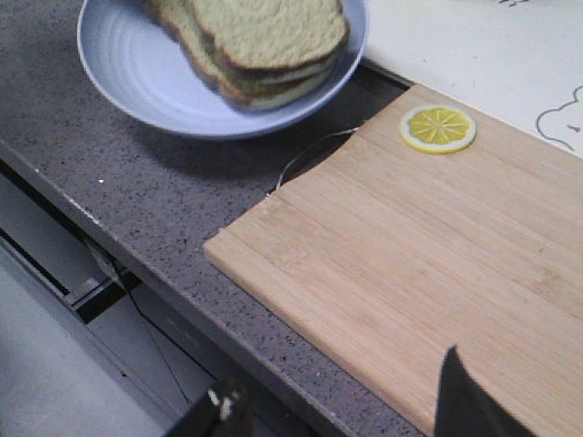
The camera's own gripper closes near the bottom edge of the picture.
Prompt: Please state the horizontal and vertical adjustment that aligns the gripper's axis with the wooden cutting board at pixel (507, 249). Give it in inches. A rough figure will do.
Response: 4 in right, 2 in down.

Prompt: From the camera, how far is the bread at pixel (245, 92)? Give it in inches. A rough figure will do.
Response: 17 in.

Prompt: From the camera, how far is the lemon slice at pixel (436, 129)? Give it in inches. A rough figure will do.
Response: 17 in.

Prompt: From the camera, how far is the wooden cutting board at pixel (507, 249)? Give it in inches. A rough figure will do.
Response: 14 in.

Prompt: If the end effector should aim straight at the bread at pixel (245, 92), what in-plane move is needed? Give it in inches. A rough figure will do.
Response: 3 in left, 2 in up.

